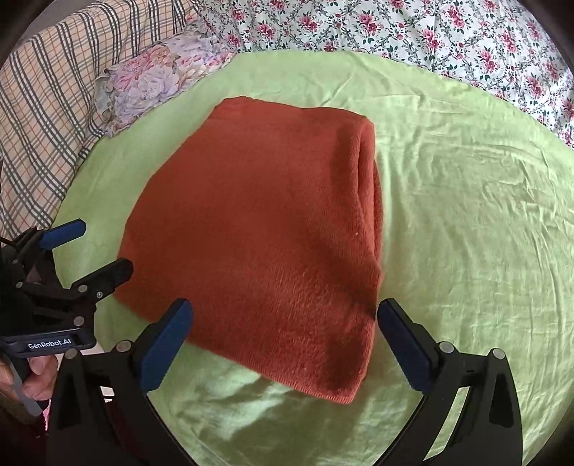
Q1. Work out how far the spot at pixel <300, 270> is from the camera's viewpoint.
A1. 5.5 in

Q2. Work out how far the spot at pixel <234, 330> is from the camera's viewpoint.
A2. 5.0 in

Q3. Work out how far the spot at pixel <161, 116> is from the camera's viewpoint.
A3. 16.7 in

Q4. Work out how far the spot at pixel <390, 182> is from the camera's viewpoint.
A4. 8.6 in

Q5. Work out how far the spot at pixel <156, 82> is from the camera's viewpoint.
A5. 17.4 in

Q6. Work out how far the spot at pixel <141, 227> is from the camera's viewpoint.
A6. 7.0 in

